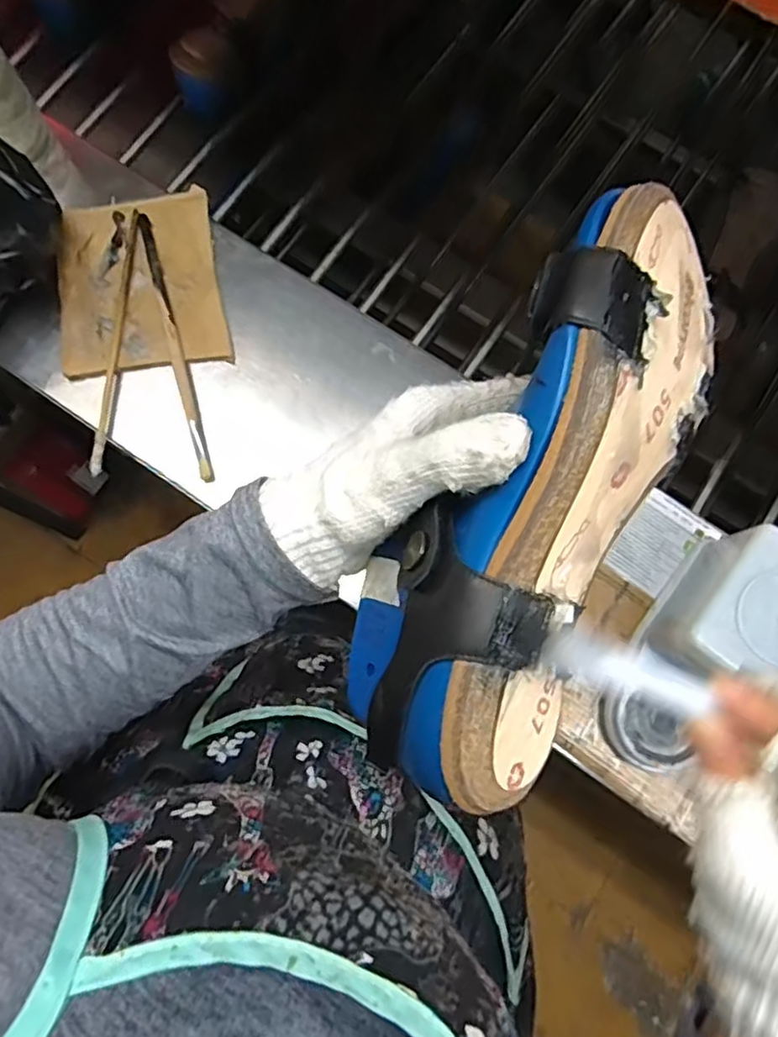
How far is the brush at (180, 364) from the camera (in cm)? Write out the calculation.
Edge pixels: (140, 213), (211, 483)
Physical size parallel to the image plane ≈ 25.8 cm
Size in pixels = sqrt((211 - 140)^2 + (483 - 213)^2) = 279 px
Focal length ≈ 660 px
Depth = focal length * physical size / size in pixels = 660 * 25.8 / 279 = 61.0 cm
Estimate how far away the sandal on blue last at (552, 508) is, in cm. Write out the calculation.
Edge pixels: (674, 194), (403, 775)
Physical size parallel to the image plane ≈ 25.0 cm
Size in pixels = sqrt((674 - 403)^2 + (775 - 194)^2) = 641 px
Depth = focal length * physical size / size in pixels = 660 * 25.0 / 641 = 25.7 cm
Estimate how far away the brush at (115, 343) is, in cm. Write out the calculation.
Edge pixels: (122, 217), (97, 478)
Physical size parallel to the image plane ≈ 24.3 cm
Size in pixels = sqrt((122 - 97)^2 + (478 - 217)^2) = 262 px
Depth = focal length * physical size / size in pixels = 660 * 24.3 / 262 = 61.2 cm
